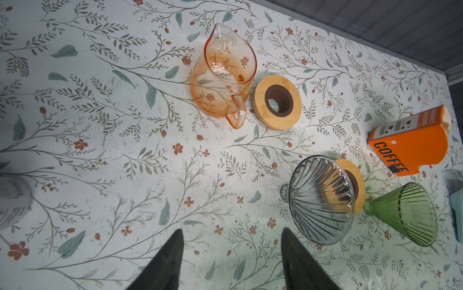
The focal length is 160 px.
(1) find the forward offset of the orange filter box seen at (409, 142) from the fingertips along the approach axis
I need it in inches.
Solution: Something like 8.9 inches.
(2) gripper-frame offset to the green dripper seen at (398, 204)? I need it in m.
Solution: In the end effector's own frame, reaching the green dripper seen at (398, 204) takes a move of 0.276 metres to the right, 0.114 metres down and 0.133 metres forward.
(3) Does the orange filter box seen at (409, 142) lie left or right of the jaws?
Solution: From what I can see, right.
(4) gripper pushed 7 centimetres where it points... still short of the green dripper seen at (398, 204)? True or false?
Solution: true
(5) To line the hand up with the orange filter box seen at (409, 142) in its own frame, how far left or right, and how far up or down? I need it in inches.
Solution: The gripper should go 14.1 inches to the right and 2.1 inches down.
